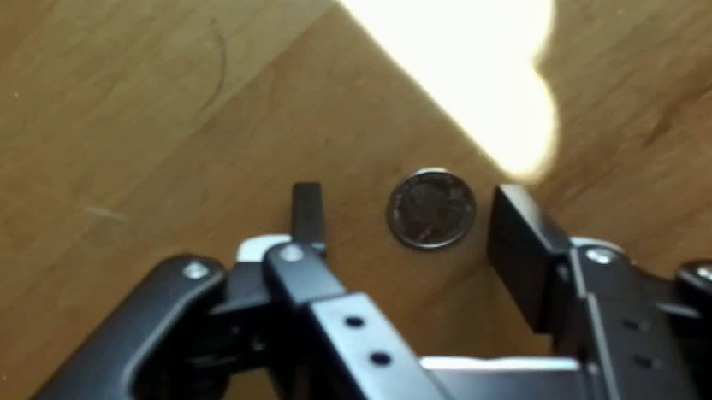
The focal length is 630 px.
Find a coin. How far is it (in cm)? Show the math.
Position in the image: (432, 202)
Edge pixels: (388, 208), (476, 208)
Size in pixels = 476 - 388 = 88 px
Actual size: about 2.4 cm
Depth = focal length * actual size / size in pixels = 630 * 2.4 / 88 = 17.2 cm
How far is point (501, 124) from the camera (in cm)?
16.7
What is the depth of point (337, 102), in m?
0.166
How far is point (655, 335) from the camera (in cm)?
9.4
